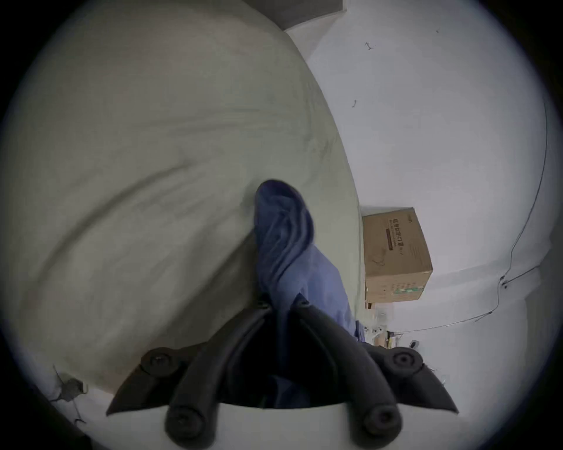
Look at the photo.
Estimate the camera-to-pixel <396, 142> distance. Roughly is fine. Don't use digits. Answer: Thirty-three inches
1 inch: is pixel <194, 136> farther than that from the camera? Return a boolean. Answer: True
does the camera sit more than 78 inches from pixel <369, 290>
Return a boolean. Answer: False
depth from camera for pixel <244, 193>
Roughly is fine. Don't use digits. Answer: Five inches
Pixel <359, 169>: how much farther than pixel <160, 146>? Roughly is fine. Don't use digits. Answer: Forty inches
